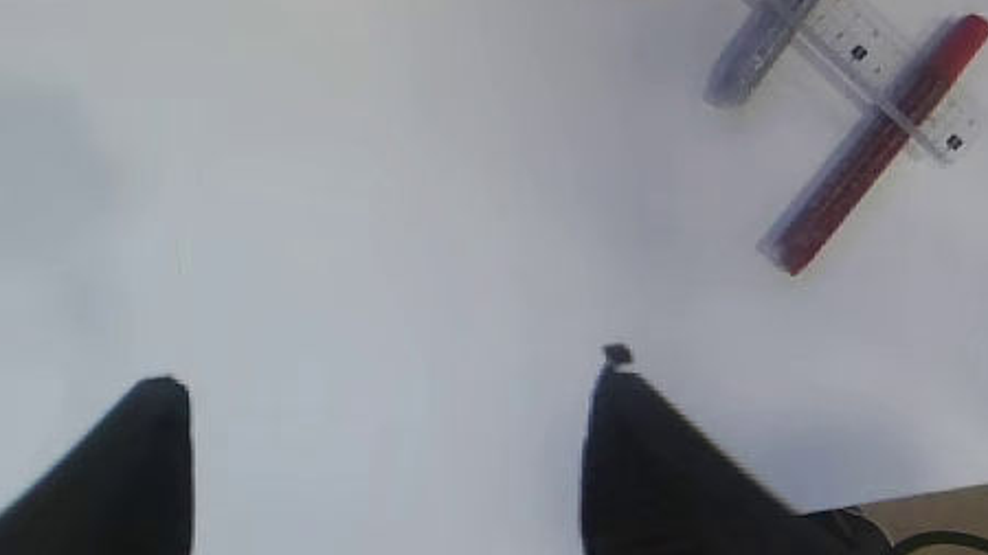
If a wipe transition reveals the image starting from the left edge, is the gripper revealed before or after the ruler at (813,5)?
Before.

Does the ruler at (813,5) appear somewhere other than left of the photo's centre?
Yes.

